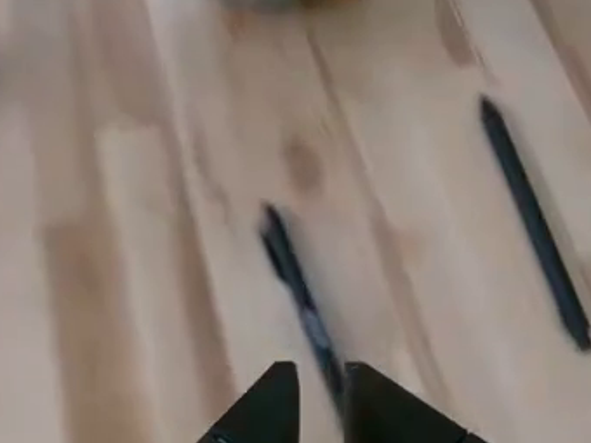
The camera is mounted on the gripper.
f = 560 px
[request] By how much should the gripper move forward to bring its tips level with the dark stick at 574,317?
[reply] roughly 153 millimetres
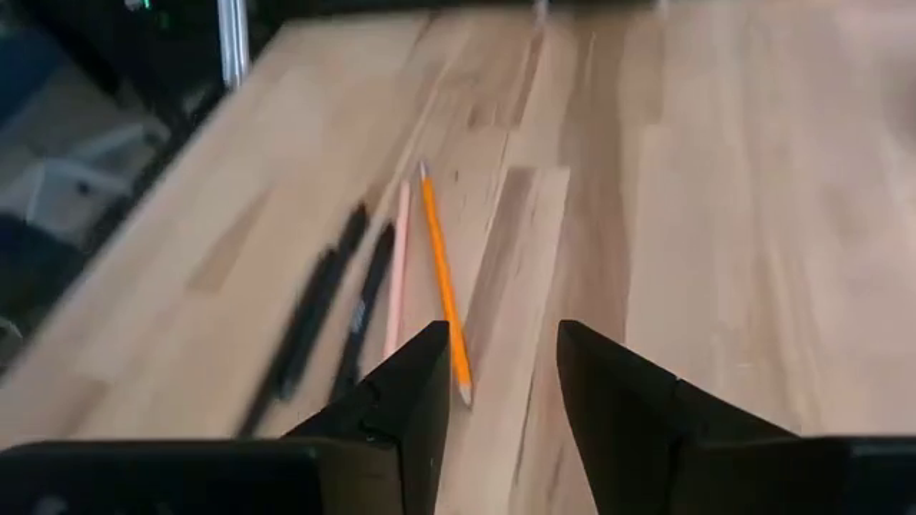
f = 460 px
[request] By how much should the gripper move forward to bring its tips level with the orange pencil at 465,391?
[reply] roughly 108 millimetres
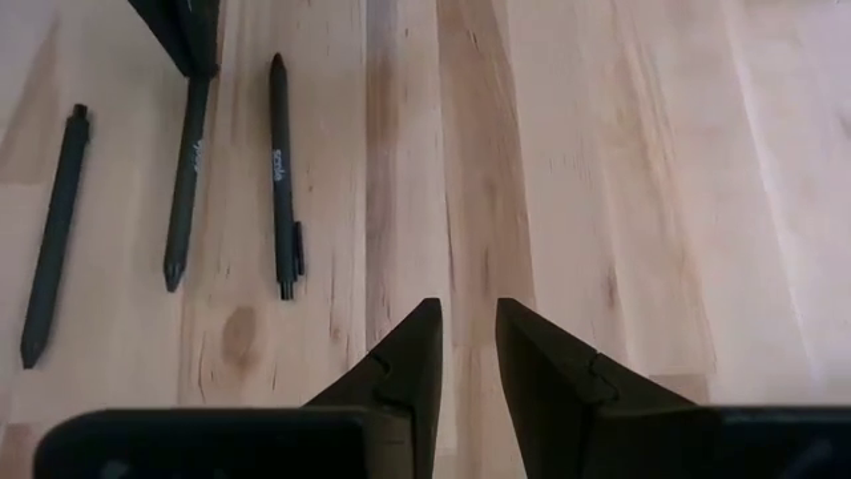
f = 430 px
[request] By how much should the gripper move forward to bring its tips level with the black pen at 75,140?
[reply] roughly 156 millimetres
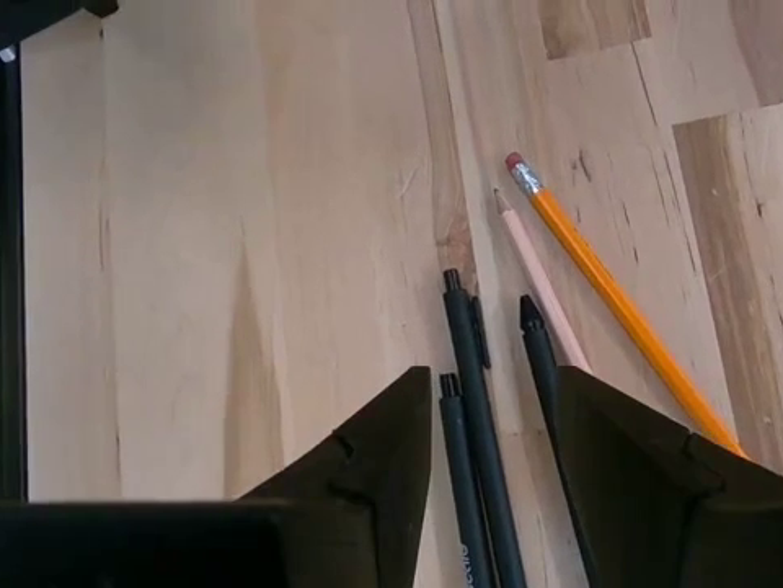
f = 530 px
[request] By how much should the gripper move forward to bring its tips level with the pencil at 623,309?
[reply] roughly 97 millimetres
